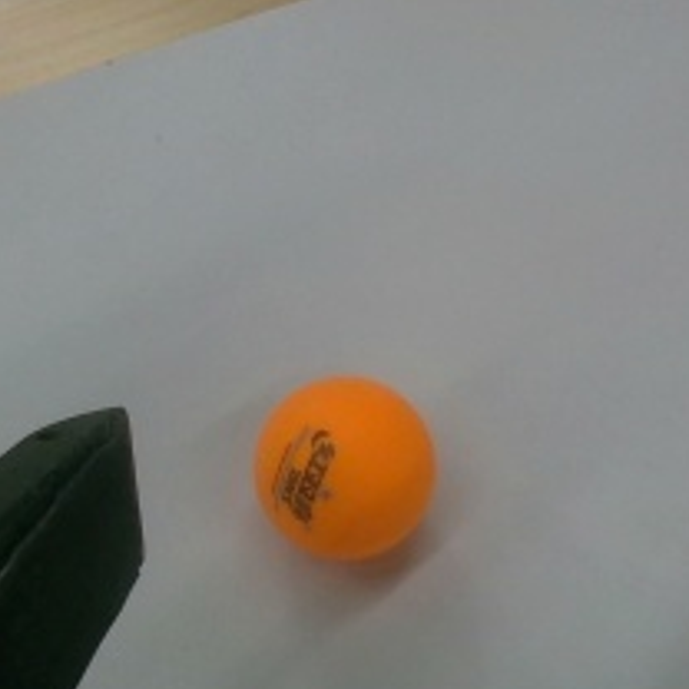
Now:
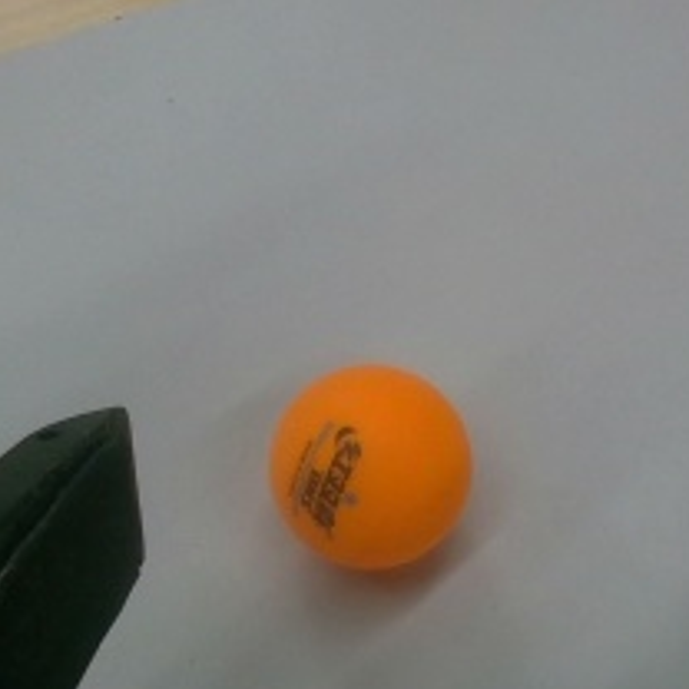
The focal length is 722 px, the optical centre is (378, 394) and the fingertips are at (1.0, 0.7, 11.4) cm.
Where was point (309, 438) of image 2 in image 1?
[289, 441]
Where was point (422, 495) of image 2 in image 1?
[390, 491]
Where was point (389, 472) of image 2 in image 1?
[359, 470]
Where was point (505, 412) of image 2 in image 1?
[471, 419]
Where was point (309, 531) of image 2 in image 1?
[289, 525]
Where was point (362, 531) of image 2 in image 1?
[336, 524]
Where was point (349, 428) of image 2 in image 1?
[323, 431]
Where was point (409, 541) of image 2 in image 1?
[379, 534]
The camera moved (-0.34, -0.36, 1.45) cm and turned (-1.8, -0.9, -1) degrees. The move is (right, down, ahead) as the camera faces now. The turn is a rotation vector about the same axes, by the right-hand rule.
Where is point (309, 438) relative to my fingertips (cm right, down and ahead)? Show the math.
In image 1: (289, 441)
Lens distortion: small, but there's too little parallax to triangulate reliably
Estimated depth: about 12.9 cm
Right of the camera = (x - centre x) * depth / focal length = (309 - 378) * 12.9 / 722 = -1.2 cm
Down from the camera = (y - centre y) * depth / focal length = (438 - 394) * 12.9 / 722 = 0.8 cm
Offset = (right, down, depth) - fingertips = (-1.2, 0.8, 12.9) - (1.0, 0.7, 11.4) = (-2.2, 0.1, 1.5) cm
Is that point where the fingertips would close? maybe
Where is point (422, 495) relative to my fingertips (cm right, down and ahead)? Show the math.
In image 1: (390, 491)
Lens distortion: small
With the camera's turn undone = (390, 491) rotated by (1.8, 0.9, 1) degrees = (400, 468)
Parallax in y = 468 - 495 = -27 px
Pixels from centre = 468 - 394 = 74 px
Depth = (focal length * move down - pixels from centre * move ahead) / parallax = (722 * (-0.36) - 74 * 1.45) / (-27) = (-259.92 - 107.3) / (-27) = -367.22 / (-27) = 13.6 cm
Right of the camera = (x - centre x) * depth / focal length = (422 - 378) * 13.6 / 722 = 0.8 cm
Down from the camera = (y - centre y) * depth / focal length = (495 - 394) * 13.6 / 722 = 1.9 cm
Offset = (right, down, depth) - fingertips = (0.8, 1.9, 13.6) - (1.0, 0.7, 11.4) = (-0.2, 1.2, 2.2) cm
Is that point where the fingertips would close? no
